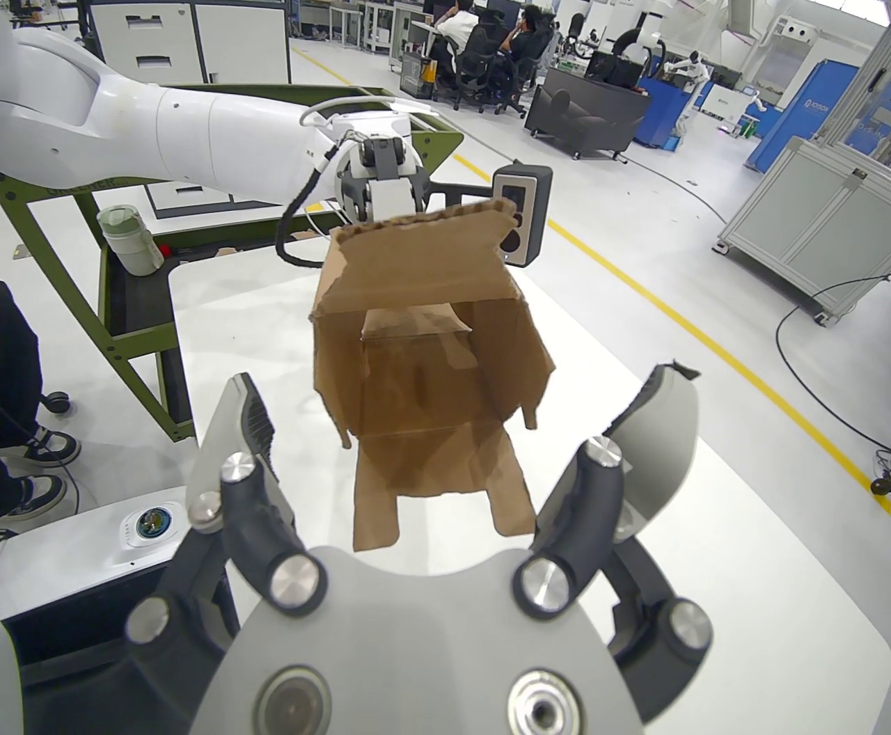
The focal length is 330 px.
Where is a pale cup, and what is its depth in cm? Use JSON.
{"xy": [129, 236], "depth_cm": 67.3}
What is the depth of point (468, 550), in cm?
34.1
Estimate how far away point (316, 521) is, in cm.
34.1
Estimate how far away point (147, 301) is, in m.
0.673
